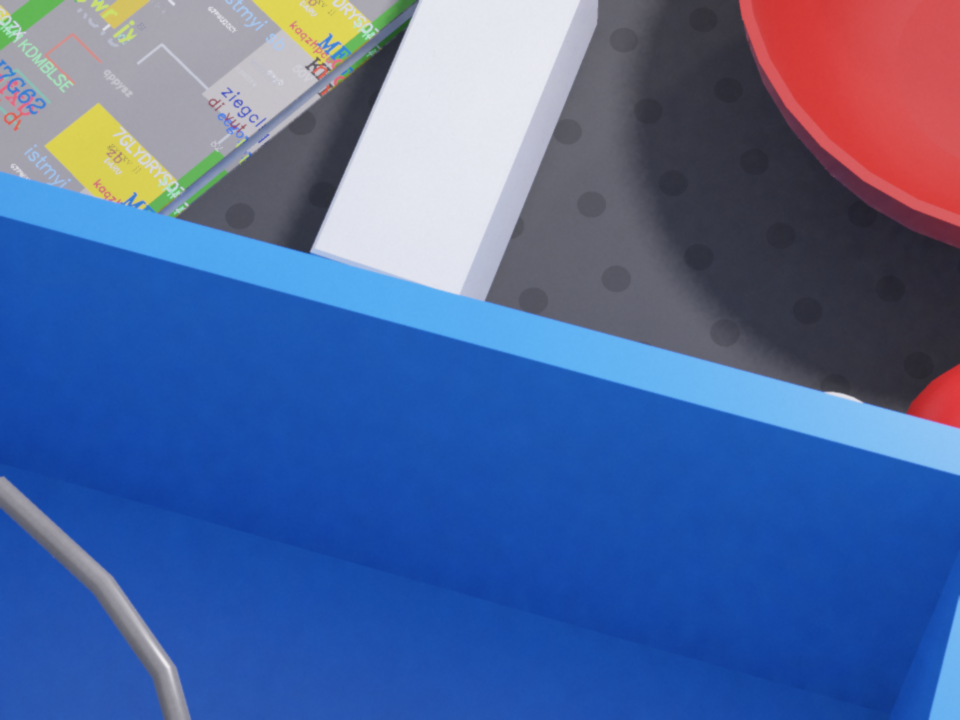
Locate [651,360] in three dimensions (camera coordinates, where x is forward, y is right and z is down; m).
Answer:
(0.584, 0.035, 0.000)

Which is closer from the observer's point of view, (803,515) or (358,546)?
(803,515)

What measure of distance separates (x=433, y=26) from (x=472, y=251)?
0.068 meters

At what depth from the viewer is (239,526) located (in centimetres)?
74.4

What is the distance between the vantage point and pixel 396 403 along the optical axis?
0.630 m

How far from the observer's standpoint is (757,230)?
0.783m

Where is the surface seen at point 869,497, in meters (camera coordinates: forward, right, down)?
(0.597, 0.082, 0.029)

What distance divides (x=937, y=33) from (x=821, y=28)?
0.036 m

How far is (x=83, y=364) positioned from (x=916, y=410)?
8.27 inches

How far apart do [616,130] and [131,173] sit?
135 millimetres

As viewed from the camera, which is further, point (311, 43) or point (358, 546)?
point (311, 43)

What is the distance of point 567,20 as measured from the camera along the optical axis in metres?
0.763

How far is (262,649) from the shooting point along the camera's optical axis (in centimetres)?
73.5

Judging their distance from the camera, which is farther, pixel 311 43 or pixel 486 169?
pixel 311 43

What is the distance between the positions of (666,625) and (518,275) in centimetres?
11.7

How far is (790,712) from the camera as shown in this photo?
726 millimetres

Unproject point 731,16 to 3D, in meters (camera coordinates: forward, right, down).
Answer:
(0.810, 0.072, -0.098)

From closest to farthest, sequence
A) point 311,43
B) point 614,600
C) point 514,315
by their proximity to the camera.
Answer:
1. point 514,315
2. point 614,600
3. point 311,43

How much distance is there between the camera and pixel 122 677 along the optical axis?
73.2 centimetres

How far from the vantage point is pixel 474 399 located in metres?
0.614

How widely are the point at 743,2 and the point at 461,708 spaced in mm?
197

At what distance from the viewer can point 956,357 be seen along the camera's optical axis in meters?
0.767

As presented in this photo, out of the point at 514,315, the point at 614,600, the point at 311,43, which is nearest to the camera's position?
the point at 514,315
